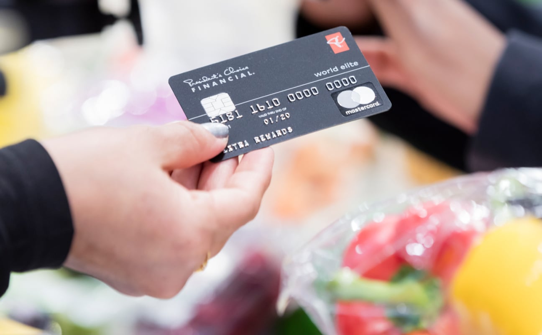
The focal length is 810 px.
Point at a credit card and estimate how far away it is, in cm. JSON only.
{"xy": [283, 91], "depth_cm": 36.7}
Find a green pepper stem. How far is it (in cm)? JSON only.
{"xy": [378, 290], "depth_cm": 40.6}
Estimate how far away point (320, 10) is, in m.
0.587
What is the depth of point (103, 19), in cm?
51.0
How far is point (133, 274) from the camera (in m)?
0.344
